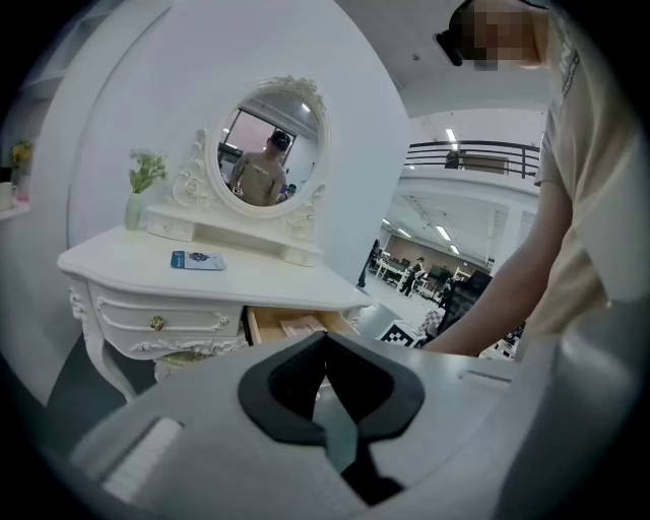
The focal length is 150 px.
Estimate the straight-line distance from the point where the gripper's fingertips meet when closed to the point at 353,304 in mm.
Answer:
484

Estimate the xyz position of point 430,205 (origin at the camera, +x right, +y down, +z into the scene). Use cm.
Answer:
(274.4, -129.4, 343.7)

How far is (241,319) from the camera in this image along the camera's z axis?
0.39 meters

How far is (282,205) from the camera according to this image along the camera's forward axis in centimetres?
72.0

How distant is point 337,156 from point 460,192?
275.5 cm

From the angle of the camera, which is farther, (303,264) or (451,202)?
(451,202)

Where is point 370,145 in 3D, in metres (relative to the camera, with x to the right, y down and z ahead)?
(0.298, -0.720, 0.859)

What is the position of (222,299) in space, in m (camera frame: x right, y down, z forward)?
(-0.236, 0.102, 0.310)

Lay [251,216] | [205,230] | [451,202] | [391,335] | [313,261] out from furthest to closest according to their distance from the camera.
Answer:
[451,202], [313,261], [251,216], [205,230], [391,335]

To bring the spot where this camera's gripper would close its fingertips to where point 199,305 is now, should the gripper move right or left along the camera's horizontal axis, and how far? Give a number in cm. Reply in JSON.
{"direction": "left", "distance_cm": 30.3}

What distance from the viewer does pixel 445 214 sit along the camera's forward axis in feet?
11.18

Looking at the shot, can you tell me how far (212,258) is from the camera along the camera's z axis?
438 mm

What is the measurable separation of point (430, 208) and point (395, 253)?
2.30 m

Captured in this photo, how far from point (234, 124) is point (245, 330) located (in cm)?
82.8

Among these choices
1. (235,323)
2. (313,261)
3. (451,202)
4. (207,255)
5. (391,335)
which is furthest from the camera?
(451,202)

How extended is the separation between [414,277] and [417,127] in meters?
5.09

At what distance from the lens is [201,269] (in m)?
0.35

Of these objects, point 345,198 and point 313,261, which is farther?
point 345,198

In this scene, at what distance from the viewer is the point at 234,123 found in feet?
1.63

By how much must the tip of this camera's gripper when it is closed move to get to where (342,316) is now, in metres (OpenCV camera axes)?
(0.062, 0.187, 0.462)

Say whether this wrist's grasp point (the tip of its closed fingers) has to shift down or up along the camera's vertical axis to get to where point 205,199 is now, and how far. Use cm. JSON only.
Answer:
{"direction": "up", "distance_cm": 29.0}

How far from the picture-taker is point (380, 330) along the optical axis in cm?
200.2

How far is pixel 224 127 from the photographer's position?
0.48 m

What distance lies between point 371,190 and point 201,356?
1.23 meters

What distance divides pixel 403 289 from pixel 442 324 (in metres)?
4.63

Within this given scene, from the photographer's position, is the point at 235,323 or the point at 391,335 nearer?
the point at 391,335

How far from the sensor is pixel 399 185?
320.9 cm
